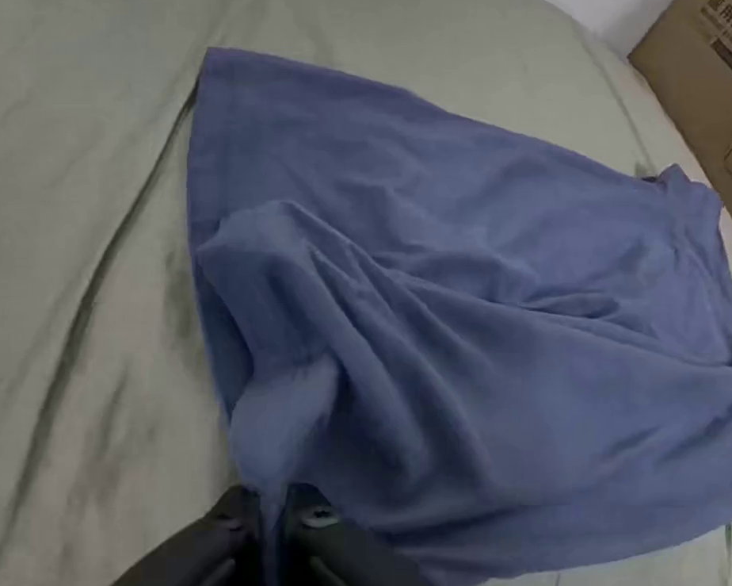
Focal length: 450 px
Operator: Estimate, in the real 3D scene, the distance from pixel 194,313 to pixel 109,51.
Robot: 0.188 metres
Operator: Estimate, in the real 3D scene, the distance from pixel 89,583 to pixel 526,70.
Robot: 0.579 metres
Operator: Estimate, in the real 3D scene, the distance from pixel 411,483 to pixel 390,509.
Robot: 0.012 metres
